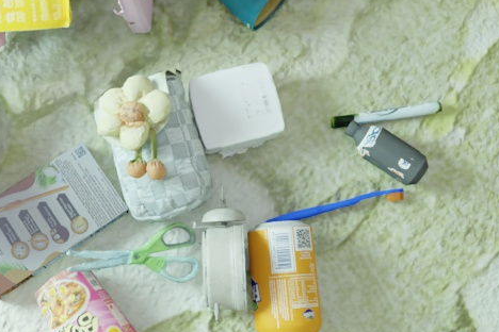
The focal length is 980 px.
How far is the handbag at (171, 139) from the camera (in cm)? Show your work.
Edge pixels: (148, 76), (190, 210)
Real size parallel to the image plane ~ 16.7 cm
Apparent size = sqrt((190 - 148)**2 + (210 - 76)**2) = 140 px
Depth = focal length * real size / apparent size = 980 * 16.7 / 140 = 116.9 cm
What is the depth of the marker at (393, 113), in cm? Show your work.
Edge pixels: (331, 123), (441, 107)
Real size parallel to the image plane ~ 14.3 cm
Apparent size = sqrt((441 - 331)**2 + (123 - 107)**2) = 111 px
Depth = focal length * real size / apparent size = 980 * 14.3 / 111 = 126.3 cm
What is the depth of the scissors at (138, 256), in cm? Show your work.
Edge pixels: (70, 268), (194, 234)
Real size parallel to the image plane ~ 15.2 cm
Apparent size = sqrt((194 - 70)**2 + (268 - 234)**2) = 129 px
Depth = focal length * real size / apparent size = 980 * 15.2 / 129 = 115.5 cm
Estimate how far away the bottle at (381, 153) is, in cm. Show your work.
Edge pixels: (348, 127), (423, 175)
Real size parallel to the image plane ~ 11.3 cm
Apparent size = sqrt((423 - 348)**2 + (175 - 127)**2) = 89 px
Depth = focal length * real size / apparent size = 980 * 11.3 / 89 = 124.4 cm
